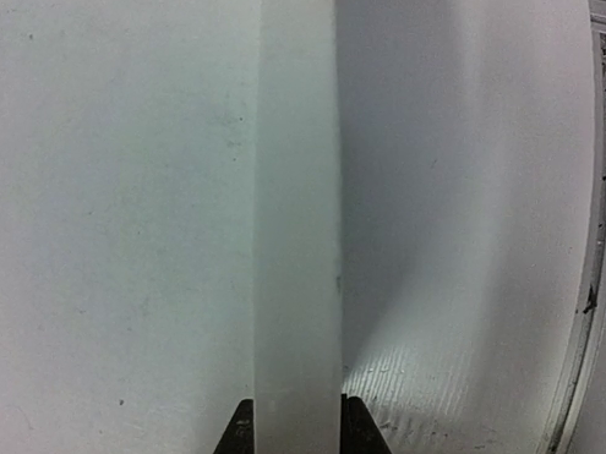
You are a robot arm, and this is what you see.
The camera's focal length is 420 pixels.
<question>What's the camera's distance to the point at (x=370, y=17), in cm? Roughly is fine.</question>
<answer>35 centimeters</answer>
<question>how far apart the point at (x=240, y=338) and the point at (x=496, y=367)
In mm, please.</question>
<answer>272 millimeters</answer>
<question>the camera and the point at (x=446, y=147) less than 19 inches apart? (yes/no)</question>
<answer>yes</answer>
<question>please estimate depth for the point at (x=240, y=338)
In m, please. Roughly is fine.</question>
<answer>0.10 meters</answer>
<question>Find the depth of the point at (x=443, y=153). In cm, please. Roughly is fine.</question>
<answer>32 centimeters</answer>
